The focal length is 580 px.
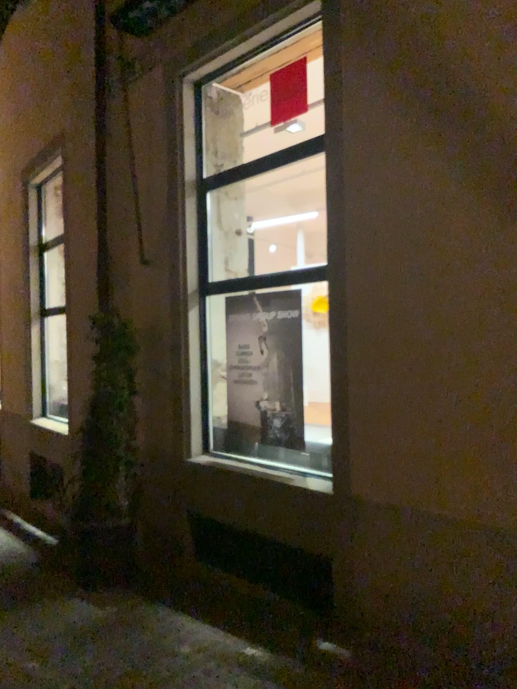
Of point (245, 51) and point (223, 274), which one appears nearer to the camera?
point (245, 51)

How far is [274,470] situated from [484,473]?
5.20 feet

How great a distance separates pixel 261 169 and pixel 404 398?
2066 millimetres

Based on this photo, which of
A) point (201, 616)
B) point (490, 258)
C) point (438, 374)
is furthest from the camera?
point (201, 616)

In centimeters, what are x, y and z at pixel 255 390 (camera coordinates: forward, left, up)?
(432, 1, -40)

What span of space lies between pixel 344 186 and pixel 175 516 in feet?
9.45

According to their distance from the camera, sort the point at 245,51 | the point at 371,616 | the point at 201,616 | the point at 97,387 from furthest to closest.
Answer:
the point at 97,387, the point at 245,51, the point at 201,616, the point at 371,616

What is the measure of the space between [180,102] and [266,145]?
0.95 m

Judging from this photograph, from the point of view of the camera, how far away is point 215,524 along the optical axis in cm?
443

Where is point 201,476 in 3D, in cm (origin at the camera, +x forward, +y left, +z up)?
(447, 43, -108)

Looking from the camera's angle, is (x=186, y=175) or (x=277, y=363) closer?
(x=277, y=363)

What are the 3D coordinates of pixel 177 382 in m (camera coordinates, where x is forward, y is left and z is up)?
(4.78, 0.66, -0.37)

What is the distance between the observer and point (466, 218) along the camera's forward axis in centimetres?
283

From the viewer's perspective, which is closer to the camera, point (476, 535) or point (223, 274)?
point (476, 535)

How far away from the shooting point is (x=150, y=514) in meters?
4.73

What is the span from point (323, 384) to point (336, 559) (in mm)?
1068

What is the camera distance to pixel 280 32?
3816 mm

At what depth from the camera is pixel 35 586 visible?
14.2 ft

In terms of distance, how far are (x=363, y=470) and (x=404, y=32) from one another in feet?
7.92

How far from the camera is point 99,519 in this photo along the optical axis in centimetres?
458

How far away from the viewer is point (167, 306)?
4.88 meters

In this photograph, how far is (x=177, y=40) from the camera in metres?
4.73

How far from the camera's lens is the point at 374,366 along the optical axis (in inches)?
128
